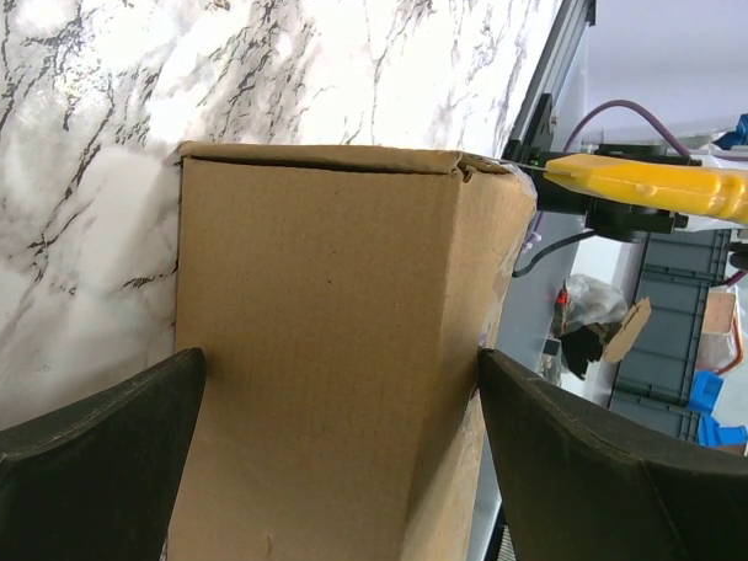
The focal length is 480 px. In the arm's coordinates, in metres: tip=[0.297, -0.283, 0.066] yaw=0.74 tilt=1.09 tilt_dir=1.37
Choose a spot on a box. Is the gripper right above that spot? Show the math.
Box: pixel (345, 271)
Where the gripper would land: (336, 359)
Offset right in the picture: about -0.016 m
Offset up in the picture: about 0.034 m
Picture right, in the arm's axes = (cos(yaw), sin(yaw)) = (cos(0.74), sin(0.74)) = (0.738, 0.674)
Picture up, in the arm's axes = (-sin(yaw), cos(yaw)) = (-0.674, 0.738)
Move = offset right * picture right + offset up * picture up = -0.016 * (0.738, 0.674) + 0.034 * (-0.674, 0.738) = (-0.035, 0.014) m
Target = tip + move = (0.297, -0.283) + (-0.035, 0.014) = (0.262, -0.269) m
Length of the move = sqrt((-0.035)^2 + 0.014^2) = 0.038 m
Lined up (within 0.02 m)? 0.038 >= 0.02, so no
